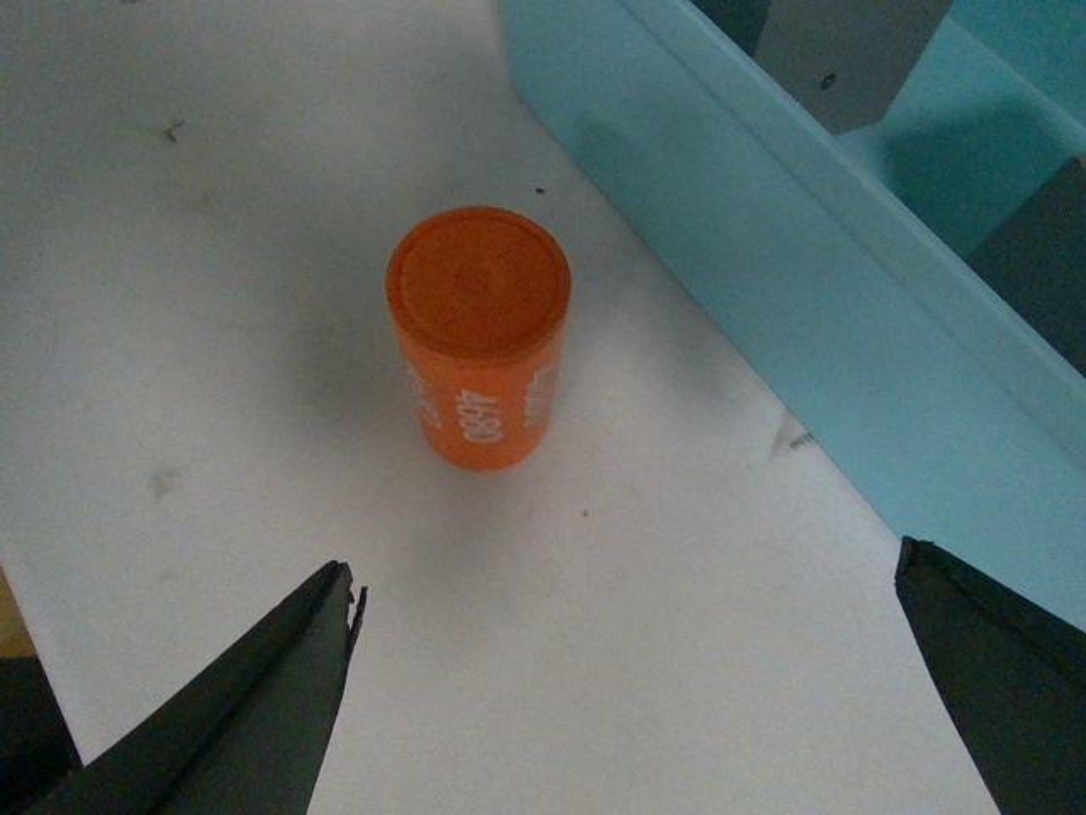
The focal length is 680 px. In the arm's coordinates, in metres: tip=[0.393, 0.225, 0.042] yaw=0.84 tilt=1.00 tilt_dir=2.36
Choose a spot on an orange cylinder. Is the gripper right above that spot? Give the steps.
Orange cylinder: pixel (477, 284)
Going straight down, the gripper lands at: (533, 663)
Offset right in the image ≈ -0.023 m
Offset up in the image ≈ 0.079 m
Image right, in the arm's axes = (cos(yaw), sin(yaw)) = (cos(0.84), sin(0.84)) = (0.667, 0.745)
Image up, in the arm's axes = (-sin(yaw), cos(yaw)) = (-0.745, 0.667)
Move = offset right * image right + offset up * image up = -0.023 * (0.667, 0.745) + 0.079 * (-0.745, 0.667) = (-0.074, 0.036) m
New position = tip + move = (0.393, 0.225) + (-0.074, 0.036) = (0.319, 0.261) m
Length of the move = sqrt((-0.074)^2 + 0.036^2) = 0.082 m
Lined up (within 0.02 m)? 0.082 >= 0.02, so no
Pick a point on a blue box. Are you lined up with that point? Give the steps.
Blue box: pixel (940, 403)
Going straight down, the gripper lands at: (533, 663)
Offset right in the image ≈ 0.098 m
Offset up in the image ≈ 0.058 m
Image right, in the arm's axes = (cos(yaw), sin(yaw)) = (cos(0.84), sin(0.84)) = (0.667, 0.745)
Image up, in the arm's axes = (-sin(yaw), cos(yaw)) = (-0.745, 0.667)
Move = offset right * image right + offset up * image up = 0.098 * (0.667, 0.745) + 0.058 * (-0.745, 0.667) = (0.022, 0.112) m
New position = tip + move = (0.393, 0.225) + (0.022, 0.112) = (0.415, 0.337) m
Length of the move = sqrt(0.022^2 + 0.112^2) = 0.114 m
Lined up (within 0.02 m)? 0.114 >= 0.02, so no
